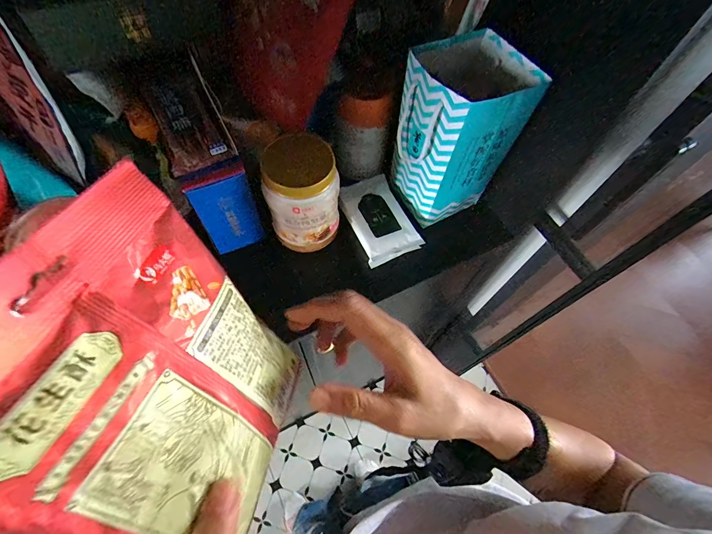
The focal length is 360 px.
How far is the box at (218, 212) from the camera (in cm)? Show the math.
Edge pixels: (207, 169), (234, 251)
Actual size ≈ 11.5 cm
Size in pixels = √((234 − 207)² + (251 − 169)²) = 86 px
Distance = focal length × actual size / size in pixels = 360 × 11.5 / 86 = 48.1 cm
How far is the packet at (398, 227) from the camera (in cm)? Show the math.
Edge pixels: (361, 180), (399, 256)
Actual size ≈ 13.4 cm
Size in pixels = √((399 − 361)² + (256 − 180)²) = 85 px
Distance = focal length × actual size / size in pixels = 360 × 13.4 / 85 = 56.8 cm
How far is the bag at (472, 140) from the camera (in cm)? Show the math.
Edge pixels: (503, 38), (402, 199)
Actual size ≈ 26.3 cm
Size in pixels = √((503 − 402)² + (199 − 38)²) = 190 px
Distance = focal length × actual size / size in pixels = 360 × 26.3 / 190 = 49.8 cm
